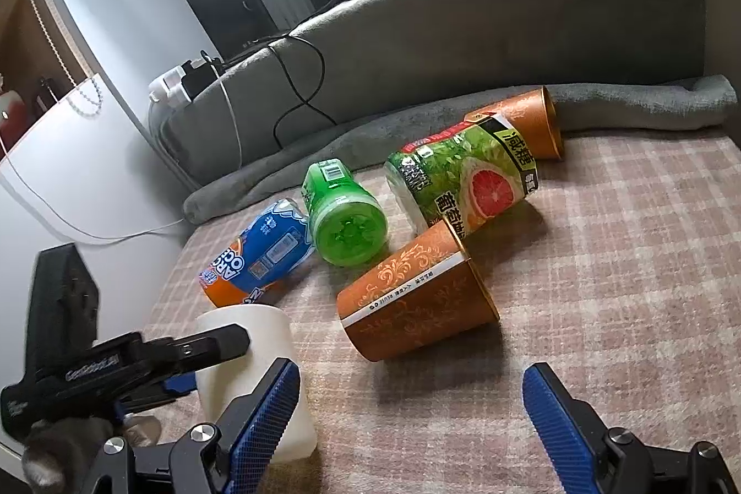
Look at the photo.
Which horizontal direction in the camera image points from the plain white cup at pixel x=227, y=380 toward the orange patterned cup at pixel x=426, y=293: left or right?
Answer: Right
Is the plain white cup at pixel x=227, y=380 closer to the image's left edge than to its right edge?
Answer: Yes
